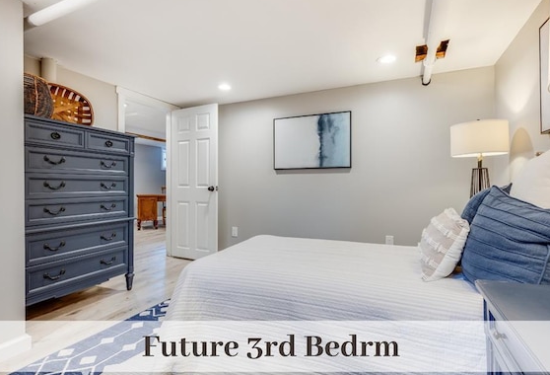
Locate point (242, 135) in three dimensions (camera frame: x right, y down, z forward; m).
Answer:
(-0.45, -0.72, 4.09)

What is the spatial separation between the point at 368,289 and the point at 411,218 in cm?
221

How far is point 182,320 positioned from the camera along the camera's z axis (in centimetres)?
150

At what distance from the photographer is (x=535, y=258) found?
3.31 feet

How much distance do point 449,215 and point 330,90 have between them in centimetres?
244

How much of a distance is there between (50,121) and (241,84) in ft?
6.28

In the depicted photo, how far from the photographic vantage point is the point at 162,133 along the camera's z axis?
7091mm

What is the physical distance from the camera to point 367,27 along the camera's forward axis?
7.17 ft

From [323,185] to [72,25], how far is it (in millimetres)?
2815

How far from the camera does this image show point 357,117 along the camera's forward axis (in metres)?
3.44

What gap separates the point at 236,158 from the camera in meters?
4.14

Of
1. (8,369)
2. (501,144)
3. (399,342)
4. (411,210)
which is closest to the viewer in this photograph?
(399,342)

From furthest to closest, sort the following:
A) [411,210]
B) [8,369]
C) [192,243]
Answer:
1. [192,243]
2. [411,210]
3. [8,369]

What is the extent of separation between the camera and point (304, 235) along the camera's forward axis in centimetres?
371

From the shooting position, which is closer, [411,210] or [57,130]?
[57,130]

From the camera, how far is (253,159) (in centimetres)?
403

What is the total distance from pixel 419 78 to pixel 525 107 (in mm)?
1175

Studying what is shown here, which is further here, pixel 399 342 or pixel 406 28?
pixel 406 28

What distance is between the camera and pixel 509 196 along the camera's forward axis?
4.33ft

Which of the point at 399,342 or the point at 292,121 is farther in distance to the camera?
the point at 292,121

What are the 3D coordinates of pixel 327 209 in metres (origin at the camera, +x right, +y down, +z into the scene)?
(0.64, 0.27, 3.60)

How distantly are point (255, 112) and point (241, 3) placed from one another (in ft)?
6.93

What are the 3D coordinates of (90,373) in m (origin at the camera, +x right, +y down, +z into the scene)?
(-1.01, 1.01, 1.59)
